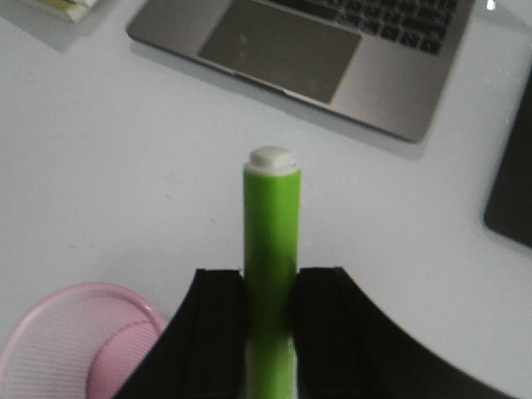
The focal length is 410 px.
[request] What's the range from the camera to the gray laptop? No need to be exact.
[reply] approximately 377 millimeters
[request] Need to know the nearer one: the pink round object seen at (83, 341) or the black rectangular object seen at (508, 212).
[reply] the pink round object
